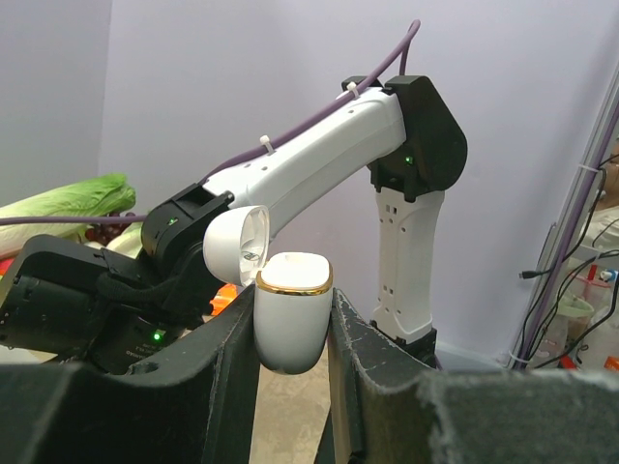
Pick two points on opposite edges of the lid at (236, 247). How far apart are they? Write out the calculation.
True size ≈ 2.7 cm
Endpoints: (236, 209), (236, 284)
Size in the image = 284 - 209 = 75 px
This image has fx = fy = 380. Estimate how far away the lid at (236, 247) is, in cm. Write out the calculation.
Distance = focal length × true size / size in the image = 380 × 2.7 / 75 = 13.7 cm
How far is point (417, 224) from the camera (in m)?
0.412
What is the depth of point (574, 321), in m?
0.768
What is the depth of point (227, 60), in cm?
80.1
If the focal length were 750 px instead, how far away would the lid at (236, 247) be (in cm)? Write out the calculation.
Distance = focal length × true size / size in the image = 750 × 2.7 / 75 = 27.0 cm
